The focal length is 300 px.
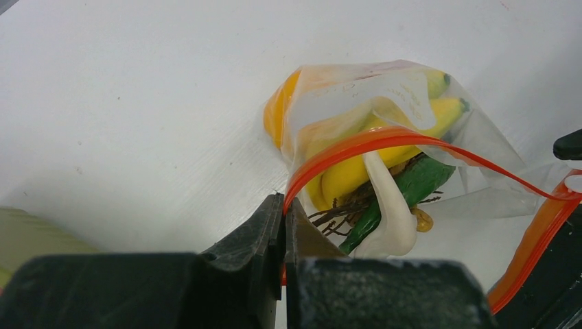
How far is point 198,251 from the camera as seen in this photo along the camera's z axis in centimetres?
34.5

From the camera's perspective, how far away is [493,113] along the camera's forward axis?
35.0cm

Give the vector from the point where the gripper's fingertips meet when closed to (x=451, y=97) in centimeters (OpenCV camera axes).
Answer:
(10.6, -6.2, 4.2)

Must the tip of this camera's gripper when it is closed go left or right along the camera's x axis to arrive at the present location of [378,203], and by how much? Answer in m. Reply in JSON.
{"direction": "right", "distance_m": 0.064}

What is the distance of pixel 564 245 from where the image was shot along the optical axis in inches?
12.60

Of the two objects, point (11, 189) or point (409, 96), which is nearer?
point (409, 96)

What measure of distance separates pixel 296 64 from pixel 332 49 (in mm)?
49

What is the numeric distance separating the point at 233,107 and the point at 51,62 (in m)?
0.27

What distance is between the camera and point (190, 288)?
34 millimetres

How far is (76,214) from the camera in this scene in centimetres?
36.3

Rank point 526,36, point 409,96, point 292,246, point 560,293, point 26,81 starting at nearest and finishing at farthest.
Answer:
point 292,246
point 409,96
point 560,293
point 526,36
point 26,81

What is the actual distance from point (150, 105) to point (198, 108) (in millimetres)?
64

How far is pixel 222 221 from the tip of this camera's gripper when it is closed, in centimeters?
22.1

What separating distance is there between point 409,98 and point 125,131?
1.133ft

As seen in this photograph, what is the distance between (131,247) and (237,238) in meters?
0.33

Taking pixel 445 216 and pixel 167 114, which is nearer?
pixel 445 216

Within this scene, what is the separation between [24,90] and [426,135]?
1.652ft

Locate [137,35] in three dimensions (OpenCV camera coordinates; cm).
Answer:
(-21.4, -18.0, 40.1)

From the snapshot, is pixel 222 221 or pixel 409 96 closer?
pixel 409 96

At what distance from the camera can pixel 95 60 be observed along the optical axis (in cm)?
39.9

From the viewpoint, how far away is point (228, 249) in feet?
0.26

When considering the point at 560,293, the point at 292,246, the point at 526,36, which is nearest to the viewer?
the point at 292,246

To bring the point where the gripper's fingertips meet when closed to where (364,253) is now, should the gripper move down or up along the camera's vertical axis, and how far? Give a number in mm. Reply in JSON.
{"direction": "down", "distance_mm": 44}

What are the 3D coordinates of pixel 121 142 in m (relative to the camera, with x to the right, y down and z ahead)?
(-0.221, -0.032, 0.375)

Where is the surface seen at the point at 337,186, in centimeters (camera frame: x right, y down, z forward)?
(3.0, 1.3, 21.4)

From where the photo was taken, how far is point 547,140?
0.34 metres

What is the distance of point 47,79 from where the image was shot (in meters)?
0.40
